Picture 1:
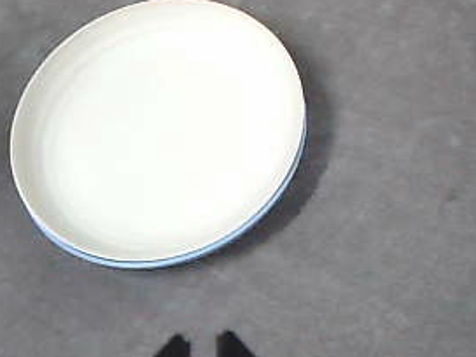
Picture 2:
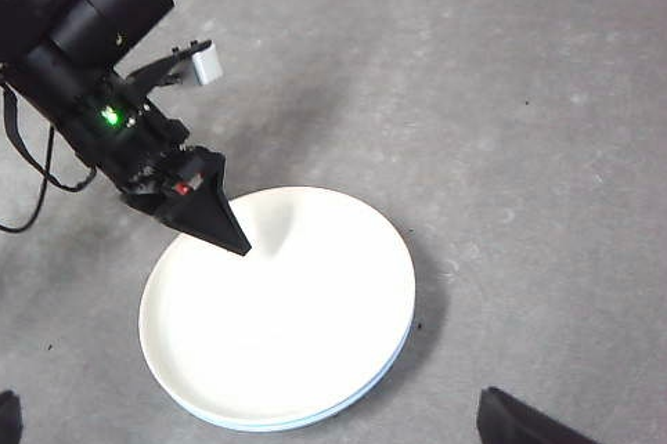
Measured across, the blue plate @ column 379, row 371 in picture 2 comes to 20.1 centimeters.
